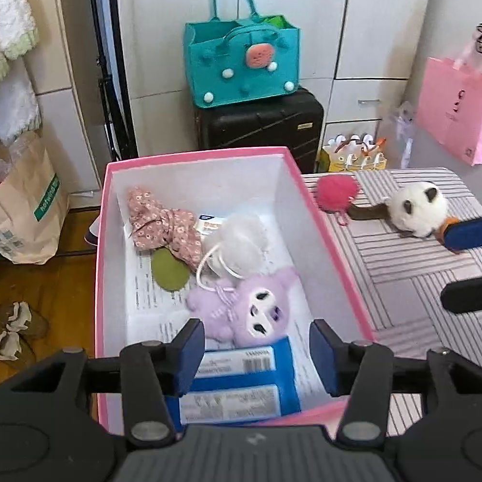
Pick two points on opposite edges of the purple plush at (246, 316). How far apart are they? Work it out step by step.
True size ~ 6.6 cm
Edges: (240, 282), (252, 347)
Apparent size = sqrt((252 - 240)**2 + (347 - 282)**2) = 66 px
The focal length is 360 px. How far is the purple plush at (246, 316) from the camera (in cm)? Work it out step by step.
Depth = focal length * true size / apparent size = 360 * 6.6 / 66 = 36.0 cm
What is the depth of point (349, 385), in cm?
10.8
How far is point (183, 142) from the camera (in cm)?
116.1
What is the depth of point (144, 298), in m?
0.383
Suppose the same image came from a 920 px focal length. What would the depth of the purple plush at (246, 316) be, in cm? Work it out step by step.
Depth = focal length * true size / apparent size = 920 * 6.6 / 66 = 92.0 cm
